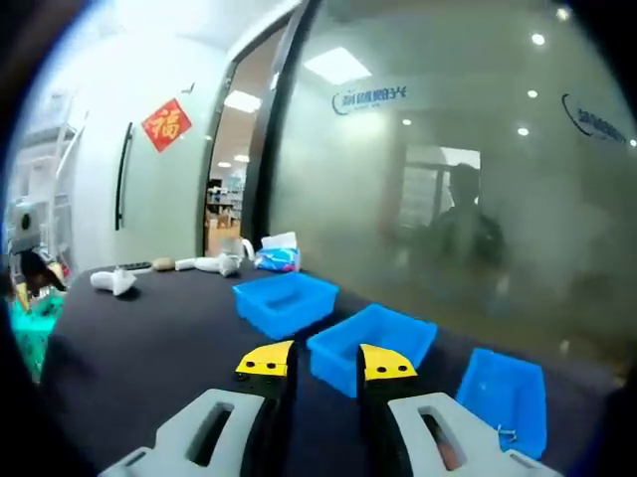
The spot at pixel 220,100 vs the spot at pixel 272,338: is the first one nearer the camera? Answer in JSON.
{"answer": false}

From the camera, how far is the spot at pixel 207,229? Answer in centimetres. Answer in JSON.
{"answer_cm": 156.6}

For this image, determine the depth of the spot at pixel 335,374. Answer in centimetres. Answer in JSON.
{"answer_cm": 20.5}

Work out how far the spot at pixel 295,276 is from the camera's viewpoint. Answer in centimetres. Answer in JSON.
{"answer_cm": 44.8}

Depth estimate for the spot at pixel 306,400, please. Answer in centimetres. Answer in JSON.
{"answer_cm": 18.5}

How much distance lies between the spot at pixel 295,276 and the spot at pixel 425,190, point to point? Answer in centimetres. Answer in JSON.
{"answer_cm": 33.6}

Checking: how far is the spot at pixel 272,338 from the spot at pixel 207,229? Answer in centimetres. Answer in JSON.
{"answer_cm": 160.3}

How far is it from the spot at pixel 220,100 over to the spot at pixel 306,400? Answer in centimetres. Answer in JSON.
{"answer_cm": 192.1}

